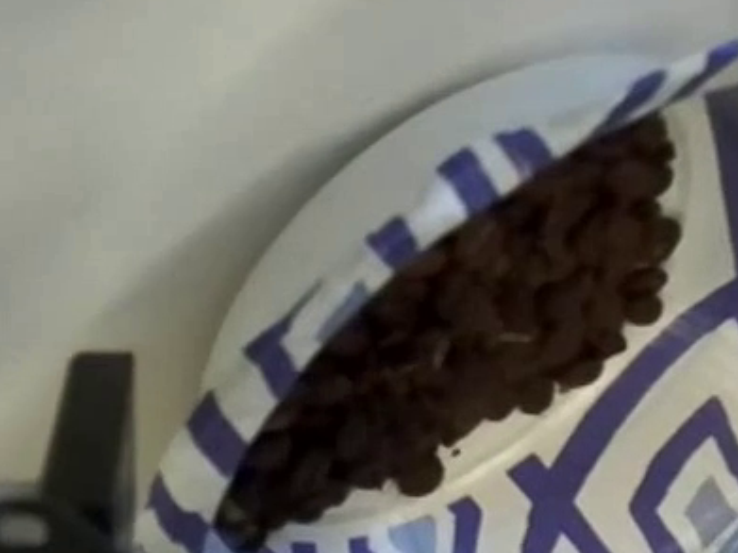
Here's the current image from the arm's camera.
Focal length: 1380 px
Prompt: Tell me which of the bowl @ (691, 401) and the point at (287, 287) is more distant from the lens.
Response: bowl @ (691, 401)

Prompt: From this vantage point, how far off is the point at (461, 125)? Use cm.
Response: 17.8

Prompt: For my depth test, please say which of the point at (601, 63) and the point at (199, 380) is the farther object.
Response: point at (199, 380)

